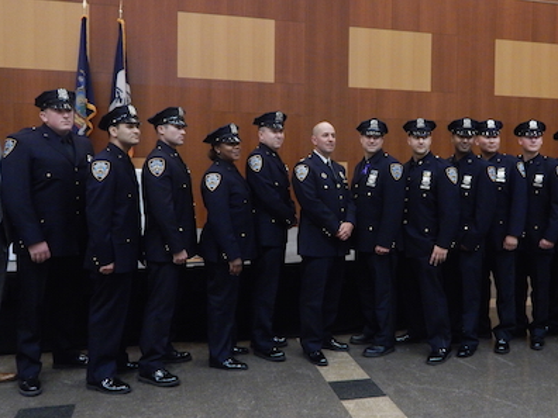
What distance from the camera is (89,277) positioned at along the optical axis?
11.8ft

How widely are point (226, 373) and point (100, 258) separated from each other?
3.40 feet

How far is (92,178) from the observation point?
2.85 meters

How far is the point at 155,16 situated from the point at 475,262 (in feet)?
13.6

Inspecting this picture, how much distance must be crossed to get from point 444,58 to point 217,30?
2.77 m

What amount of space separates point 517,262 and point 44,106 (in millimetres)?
3394

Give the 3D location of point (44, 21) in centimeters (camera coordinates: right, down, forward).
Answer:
(-234, -189, 533)

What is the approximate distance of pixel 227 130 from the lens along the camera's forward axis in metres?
3.26

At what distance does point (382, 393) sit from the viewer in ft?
9.40

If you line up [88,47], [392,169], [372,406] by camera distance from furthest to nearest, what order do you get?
[88,47] > [392,169] > [372,406]

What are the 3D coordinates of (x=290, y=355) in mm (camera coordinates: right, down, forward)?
(87, 979, 3522)

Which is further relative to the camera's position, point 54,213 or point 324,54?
point 324,54

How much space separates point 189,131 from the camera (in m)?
5.73

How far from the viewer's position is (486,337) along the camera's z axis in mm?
3842

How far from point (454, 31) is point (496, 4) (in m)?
0.70

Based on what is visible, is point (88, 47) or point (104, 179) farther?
point (88, 47)

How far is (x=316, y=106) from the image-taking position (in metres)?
5.96

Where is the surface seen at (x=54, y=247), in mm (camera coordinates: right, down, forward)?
(-1252, 209, 3035)

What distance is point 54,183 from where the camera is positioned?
301 centimetres

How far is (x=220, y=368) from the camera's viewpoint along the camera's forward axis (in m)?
3.30

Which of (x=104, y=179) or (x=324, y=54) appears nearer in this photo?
(x=104, y=179)

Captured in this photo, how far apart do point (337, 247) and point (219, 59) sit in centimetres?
320

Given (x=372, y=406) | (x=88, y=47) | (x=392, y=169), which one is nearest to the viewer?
(x=372, y=406)
